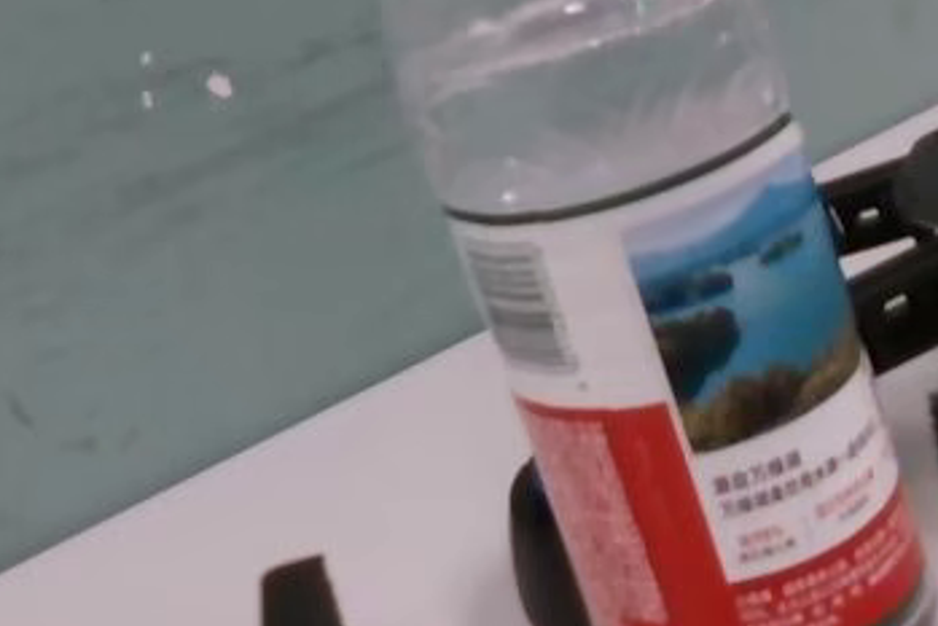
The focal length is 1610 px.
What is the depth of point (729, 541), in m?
0.28
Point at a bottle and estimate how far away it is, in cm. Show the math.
Position in the image: (589, 79)
Edge pixels: (435, 190), (777, 67)
Size in the image = sqrt((777 - 435)^2 + (190 - 67)^2) = 363 px
Physical size ≈ 6.0 cm
Depth = focal length * physical size / size in the image = 1610 * 6.0 / 363 = 26.6 cm
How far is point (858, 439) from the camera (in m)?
0.28
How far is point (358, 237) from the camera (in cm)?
58.7
